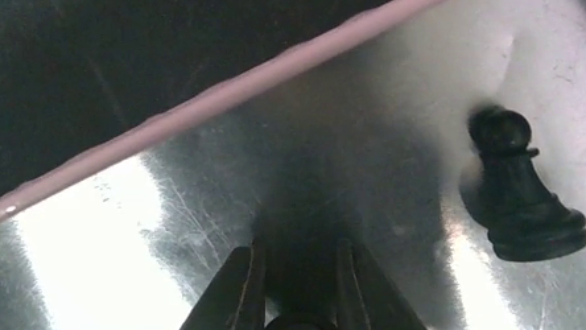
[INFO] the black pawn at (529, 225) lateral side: Right.
